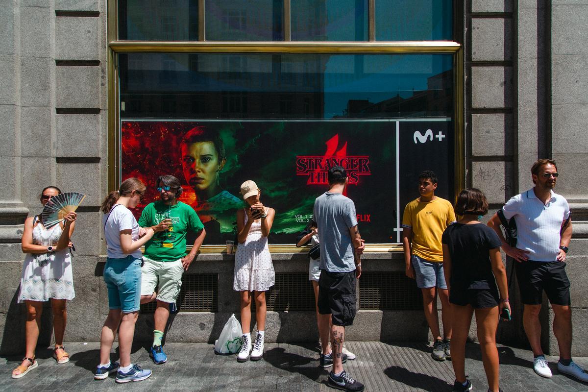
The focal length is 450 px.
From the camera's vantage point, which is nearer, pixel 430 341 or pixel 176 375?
pixel 176 375

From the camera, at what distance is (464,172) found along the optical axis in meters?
6.04

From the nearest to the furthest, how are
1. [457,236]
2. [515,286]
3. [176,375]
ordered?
[457,236] → [176,375] → [515,286]

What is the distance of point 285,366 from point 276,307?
1010mm

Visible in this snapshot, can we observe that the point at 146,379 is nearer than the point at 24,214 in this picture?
Yes

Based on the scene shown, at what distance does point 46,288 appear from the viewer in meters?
4.98

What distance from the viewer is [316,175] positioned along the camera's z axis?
622cm

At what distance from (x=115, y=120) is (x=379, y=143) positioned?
3.59 meters

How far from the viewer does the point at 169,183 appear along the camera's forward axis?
210 inches

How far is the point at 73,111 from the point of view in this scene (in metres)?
5.91

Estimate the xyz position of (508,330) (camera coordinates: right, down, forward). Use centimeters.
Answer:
(277, 173, 582)

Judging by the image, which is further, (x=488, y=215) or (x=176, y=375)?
(x=488, y=215)

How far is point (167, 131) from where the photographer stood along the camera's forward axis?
20.2ft

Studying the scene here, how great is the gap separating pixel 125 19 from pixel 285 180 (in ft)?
10.2

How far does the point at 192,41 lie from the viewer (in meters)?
6.16

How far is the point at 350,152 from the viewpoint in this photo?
20.5ft

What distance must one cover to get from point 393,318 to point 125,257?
344 centimetres

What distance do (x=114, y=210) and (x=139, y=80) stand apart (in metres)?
2.41

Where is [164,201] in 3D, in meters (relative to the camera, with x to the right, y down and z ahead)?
(-1.57, 0.07, 5.49)

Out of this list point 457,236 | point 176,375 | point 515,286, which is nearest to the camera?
point 457,236

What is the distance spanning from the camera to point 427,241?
5.38 metres

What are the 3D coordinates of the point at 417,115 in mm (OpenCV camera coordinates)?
(1705, -1115, 6230)

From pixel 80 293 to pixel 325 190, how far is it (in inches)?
137
